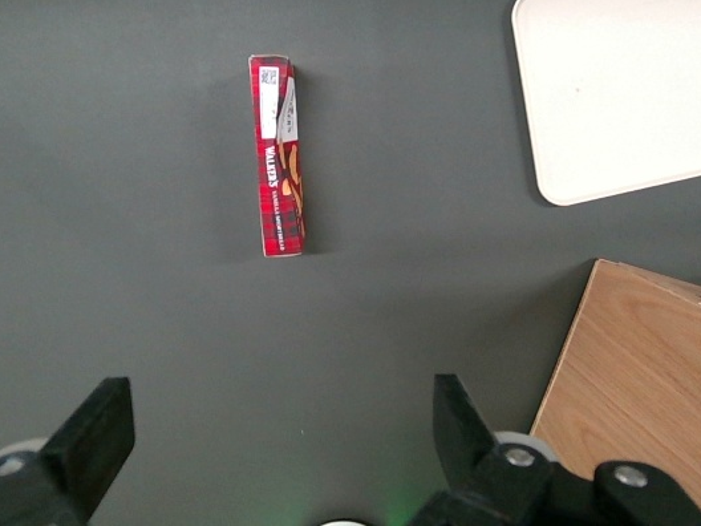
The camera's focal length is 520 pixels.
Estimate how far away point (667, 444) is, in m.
0.479
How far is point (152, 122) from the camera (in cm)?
63.5
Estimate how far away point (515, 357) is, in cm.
68.6
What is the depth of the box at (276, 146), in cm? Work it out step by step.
True size: about 20.9 cm
Opposite edges: (270, 56), (285, 255)
Size in the image = sqrt((285 - 270)^2 + (255 - 56)^2) = 200 px
Depth = focal length * true size / size in the image = 520 * 20.9 / 200 = 54.3 cm
